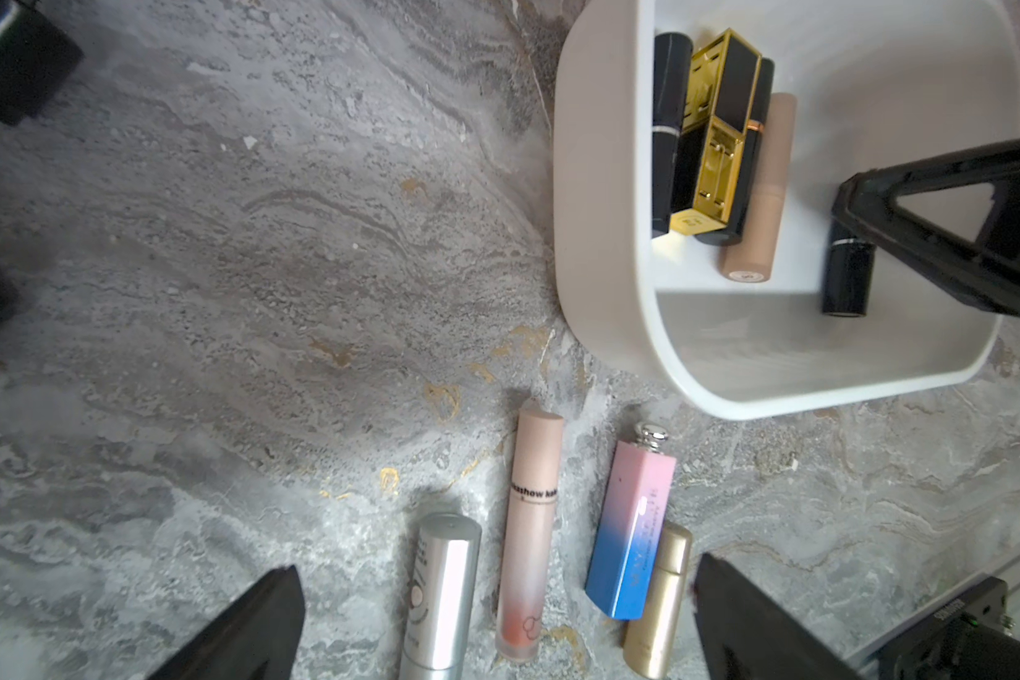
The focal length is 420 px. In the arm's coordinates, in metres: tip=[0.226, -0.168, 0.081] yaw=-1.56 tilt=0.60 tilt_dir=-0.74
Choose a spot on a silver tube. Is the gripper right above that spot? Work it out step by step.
Silver tube: at (441, 602)
Spot straight below the gripper: (420, 478)
Offset right in the image ~ 0.002 m
Offset up in the image ~ -0.034 m
Image right, in the arm's axes = (cos(yaw), sin(yaw)) = (cos(-1.56), sin(-1.56)) = (0.011, -1.000)
Image up, in the arm's axes = (-sin(yaw), cos(yaw)) = (1.000, 0.011)
Move = offset right * image right + offset up * image up = 0.002 * (0.011, -1.000) + (-0.034) * (1.000, 0.011) = (-0.034, -0.002) m
Target = tip + move = (0.226, -0.168) + (-0.034, -0.002) = (0.192, -0.170) m
Distance to move = sqrt((-0.034)**2 + (-0.002)**2) = 0.034 m
Lined up (within 0.02 m)? 0.034 >= 0.02, so no
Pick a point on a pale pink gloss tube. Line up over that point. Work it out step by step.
Pale pink gloss tube: at (527, 537)
Spot straight below the gripper: (420, 478)
Offset right in the image ~ 0.038 m
Offset up in the image ~ -0.023 m
Image right, in the arm's axes = (cos(yaw), sin(yaw)) = (cos(-1.56), sin(-1.56)) = (0.011, -1.000)
Image up, in the arm's axes = (-sin(yaw), cos(yaw)) = (1.000, 0.011)
Move = offset right * image right + offset up * image up = 0.038 * (0.011, -1.000) + (-0.023) * (1.000, 0.011) = (-0.023, -0.038) m
Target = tip + move = (0.226, -0.168) + (-0.023, -0.038) = (0.203, -0.206) m
Distance to move = sqrt((-0.023)**2 + (-0.038)**2) = 0.044 m
Lined up before the move (within 0.02 m)? 0.044 >= 0.02, so no
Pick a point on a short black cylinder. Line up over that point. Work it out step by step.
Short black cylinder: at (845, 279)
Spot straight below the gripper: (420, 478)
Offset right in the image ~ 0.241 m
Offset up in the image ~ 0.076 m
Image right, in the arm's axes = (cos(yaw), sin(yaw)) = (cos(-1.56), sin(-1.56)) = (0.011, -1.000)
Image up, in the arm's axes = (-sin(yaw), cos(yaw)) = (1.000, 0.011)
Move = offset right * image right + offset up * image up = 0.241 * (0.011, -1.000) + 0.076 * (1.000, 0.011) = (0.079, -0.240) m
Target = tip + move = (0.226, -0.168) + (0.079, -0.240) = (0.305, -0.408) m
Distance to move = sqrt(0.079**2 + (-0.240)**2) = 0.253 m
Lined up before the move (within 0.02 m)? 0.253 >= 0.02, so no
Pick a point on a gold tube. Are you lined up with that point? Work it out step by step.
Gold tube: at (658, 602)
Spot straight below the gripper: (420, 478)
Offset right in the image ~ 0.106 m
Offset up in the image ~ -0.066 m
Image right, in the arm's axes = (cos(yaw), sin(yaw)) = (cos(-1.56), sin(-1.56)) = (0.011, -1.000)
Image up, in the arm's axes = (-sin(yaw), cos(yaw)) = (1.000, 0.011)
Move = offset right * image right + offset up * image up = 0.106 * (0.011, -1.000) + (-0.066) * (1.000, 0.011) = (-0.065, -0.107) m
Target = tip + move = (0.226, -0.168) + (-0.065, -0.107) = (0.161, -0.275) m
Distance to move = sqrt((-0.065)**2 + (-0.107)**2) = 0.125 m
Lined up (within 0.02 m)? 0.125 >= 0.02, so no
